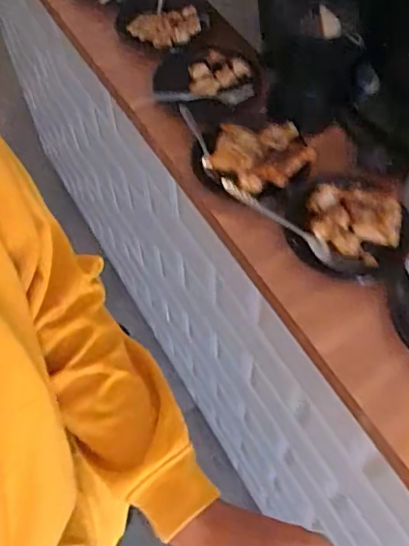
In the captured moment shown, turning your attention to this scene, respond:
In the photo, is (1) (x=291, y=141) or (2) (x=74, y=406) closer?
(2) (x=74, y=406)

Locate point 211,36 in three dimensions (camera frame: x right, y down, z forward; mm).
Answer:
(10, -357, 814)

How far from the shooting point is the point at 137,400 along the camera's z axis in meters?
0.420

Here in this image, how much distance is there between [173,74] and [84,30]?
7.27 inches

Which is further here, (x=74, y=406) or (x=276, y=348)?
(x=276, y=348)

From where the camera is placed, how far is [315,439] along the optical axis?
0.711 meters

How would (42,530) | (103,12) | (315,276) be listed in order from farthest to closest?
(103,12) → (315,276) → (42,530)

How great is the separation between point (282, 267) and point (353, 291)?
0.078 metres

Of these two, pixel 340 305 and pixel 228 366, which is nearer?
pixel 340 305

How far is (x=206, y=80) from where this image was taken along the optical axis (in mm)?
734

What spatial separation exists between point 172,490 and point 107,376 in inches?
3.59

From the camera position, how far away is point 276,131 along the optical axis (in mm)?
665

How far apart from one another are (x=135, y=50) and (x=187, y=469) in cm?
60.5

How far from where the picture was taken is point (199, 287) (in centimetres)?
90.5

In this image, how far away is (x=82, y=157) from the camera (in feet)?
4.096

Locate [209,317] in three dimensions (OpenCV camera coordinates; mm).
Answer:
(9, 72, 934)

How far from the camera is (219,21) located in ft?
2.725

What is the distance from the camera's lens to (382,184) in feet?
2.039

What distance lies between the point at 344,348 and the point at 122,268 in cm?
81.4

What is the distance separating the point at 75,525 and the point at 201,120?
46.1cm

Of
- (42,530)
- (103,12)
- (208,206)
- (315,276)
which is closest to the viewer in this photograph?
(42,530)

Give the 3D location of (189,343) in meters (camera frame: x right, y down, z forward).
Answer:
(-0.028, 0.138, 1.130)

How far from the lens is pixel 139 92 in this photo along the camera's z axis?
0.733 metres
